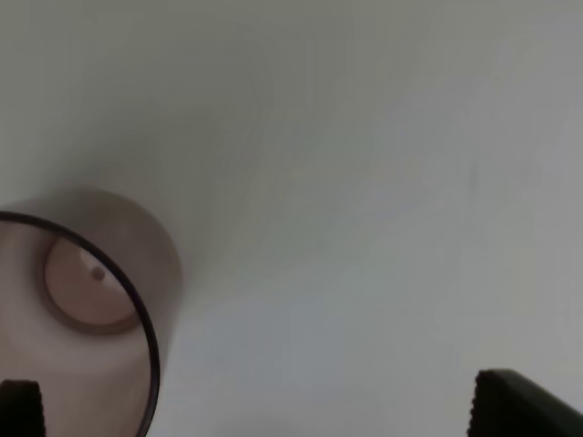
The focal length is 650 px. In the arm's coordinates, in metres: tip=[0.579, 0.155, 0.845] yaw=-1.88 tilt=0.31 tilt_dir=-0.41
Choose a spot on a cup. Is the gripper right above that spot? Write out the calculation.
Cup: at (21, 329)
Where the gripper would land: (242, 291)
Error right in the image ≈ -0.074 m
Error up in the image ≈ -0.010 m
Image right, in the arm's axes = (cos(yaw), sin(yaw)) = (cos(-1.88), sin(-1.88)) = (-0.304, -0.953)
Image up, in the arm's axes = (-sin(yaw), cos(yaw)) = (0.953, -0.304)
Move = error right * image right + error up * image up = -0.074 * (-0.304, -0.953) + (-0.010) * (0.953, -0.304) = (0.013, 0.074) m
Target = tip + move = (0.579, 0.155) + (0.013, 0.074) = (0.592, 0.229) m
Length of the move = sqrt(0.013^2 + 0.074^2) = 0.075 m
Lined up (within 0.02 m)? 0.075 >= 0.02, so no
